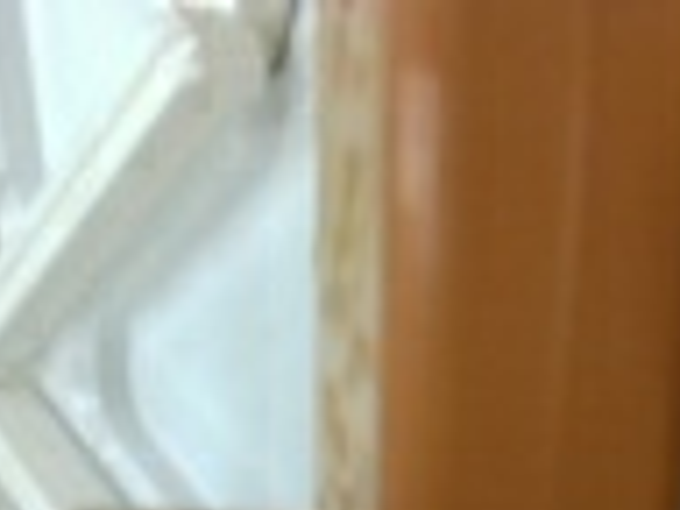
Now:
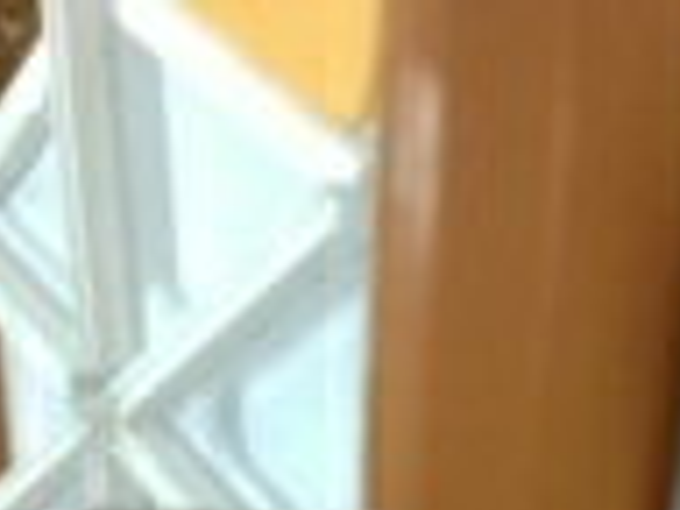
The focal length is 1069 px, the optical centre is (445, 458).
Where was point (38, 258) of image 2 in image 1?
out of view
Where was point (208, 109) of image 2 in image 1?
out of view
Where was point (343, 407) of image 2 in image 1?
[247, 362]
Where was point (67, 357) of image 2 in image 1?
out of view
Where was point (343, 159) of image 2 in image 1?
out of view
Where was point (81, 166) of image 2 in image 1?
out of view
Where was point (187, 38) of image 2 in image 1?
out of view
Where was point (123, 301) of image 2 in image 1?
out of view
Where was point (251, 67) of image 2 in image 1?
out of view
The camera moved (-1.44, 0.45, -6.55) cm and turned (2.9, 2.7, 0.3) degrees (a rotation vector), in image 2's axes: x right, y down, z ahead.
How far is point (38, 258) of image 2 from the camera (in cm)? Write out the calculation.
In image 1: out of view, so can't triangulate
Depth by eye ≈ 26.8 cm
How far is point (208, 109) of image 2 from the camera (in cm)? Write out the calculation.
In image 1: out of view, so can't triangulate
Depth by eye ≈ 22.0 cm
